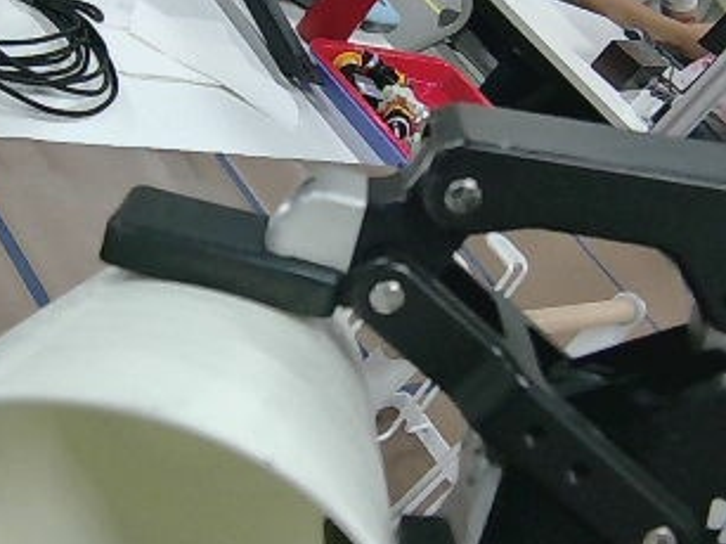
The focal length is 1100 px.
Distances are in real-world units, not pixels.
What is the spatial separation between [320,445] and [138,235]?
0.049 metres

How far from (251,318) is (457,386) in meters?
0.033

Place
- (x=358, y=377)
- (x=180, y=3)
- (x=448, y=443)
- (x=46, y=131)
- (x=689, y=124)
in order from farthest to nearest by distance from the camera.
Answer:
1. (x=689, y=124)
2. (x=180, y=3)
3. (x=46, y=131)
4. (x=448, y=443)
5. (x=358, y=377)

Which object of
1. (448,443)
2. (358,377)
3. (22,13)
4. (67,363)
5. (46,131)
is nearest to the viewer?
(67,363)

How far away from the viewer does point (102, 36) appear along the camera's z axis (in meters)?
1.030

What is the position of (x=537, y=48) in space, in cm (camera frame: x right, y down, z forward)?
(33.9, -43.4, 212.0)

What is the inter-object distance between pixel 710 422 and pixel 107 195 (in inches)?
23.13

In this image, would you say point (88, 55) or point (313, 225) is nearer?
point (313, 225)

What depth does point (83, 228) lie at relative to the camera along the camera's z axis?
0.677m

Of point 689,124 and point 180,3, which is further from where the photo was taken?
point 689,124

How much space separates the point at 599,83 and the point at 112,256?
1977 millimetres

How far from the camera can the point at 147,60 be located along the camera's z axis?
41.51 inches

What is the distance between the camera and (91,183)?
715mm

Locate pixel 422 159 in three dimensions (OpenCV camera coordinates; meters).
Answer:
(0.009, -0.018, 0.172)

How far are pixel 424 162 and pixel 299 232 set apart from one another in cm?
2.3

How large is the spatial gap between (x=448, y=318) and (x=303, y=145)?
97.9 centimetres

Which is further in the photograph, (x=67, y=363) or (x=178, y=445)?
(x=178, y=445)

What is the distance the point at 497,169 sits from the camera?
0.163m

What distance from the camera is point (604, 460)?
17.2 cm

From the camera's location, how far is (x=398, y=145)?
3.946 feet

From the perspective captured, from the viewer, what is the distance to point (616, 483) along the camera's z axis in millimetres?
173

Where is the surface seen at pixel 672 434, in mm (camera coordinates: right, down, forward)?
(49, 25, 179)

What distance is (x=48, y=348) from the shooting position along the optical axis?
14.8cm
